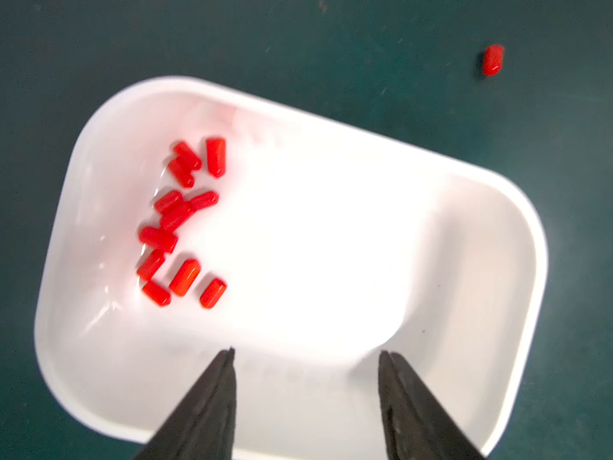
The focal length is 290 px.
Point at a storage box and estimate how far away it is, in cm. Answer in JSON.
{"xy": [483, 269], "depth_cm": 19.3}
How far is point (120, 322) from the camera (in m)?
0.187
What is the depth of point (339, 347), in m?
0.210
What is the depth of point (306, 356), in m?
0.207
